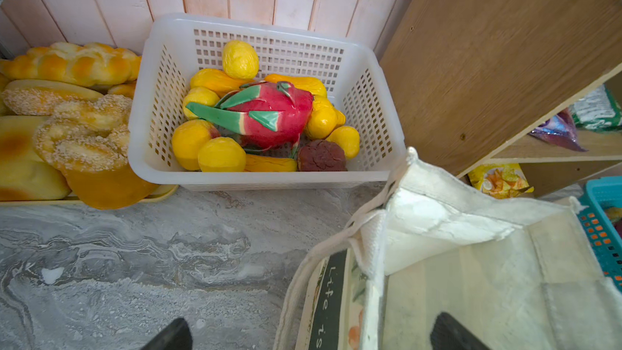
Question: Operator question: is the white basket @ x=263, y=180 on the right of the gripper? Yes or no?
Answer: No

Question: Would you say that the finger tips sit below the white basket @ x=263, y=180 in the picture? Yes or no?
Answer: Yes

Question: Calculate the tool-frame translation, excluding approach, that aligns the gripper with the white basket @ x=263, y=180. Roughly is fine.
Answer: 0.05 meters to the left, 0.04 meters down

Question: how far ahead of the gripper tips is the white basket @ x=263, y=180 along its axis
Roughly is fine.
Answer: 0.20 meters

